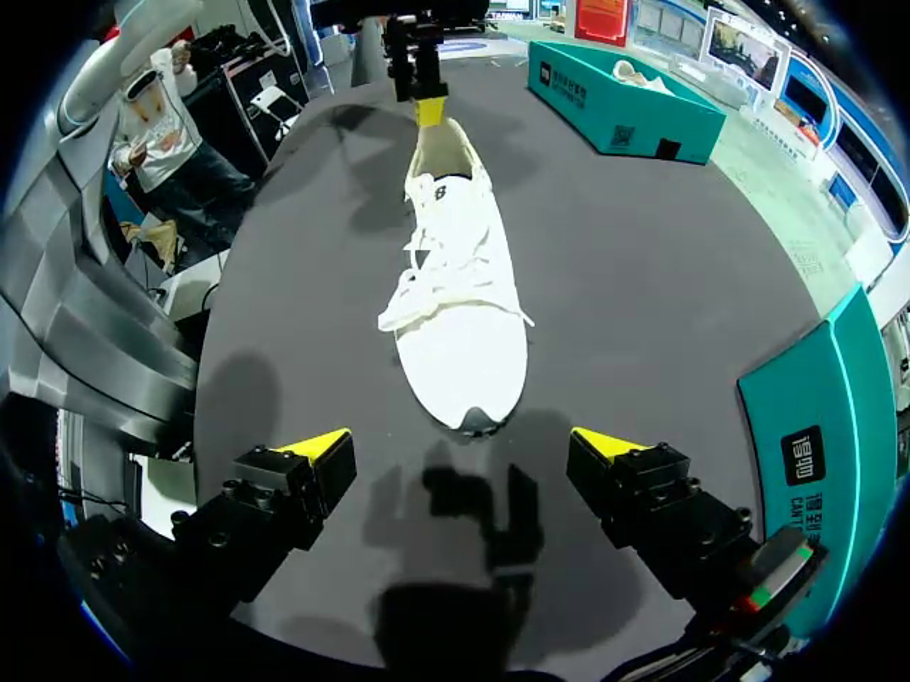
* **object width the shoe at (452, 316):** 9 centimeters
* **depth to the shoe at (452, 316):** 20 centimeters
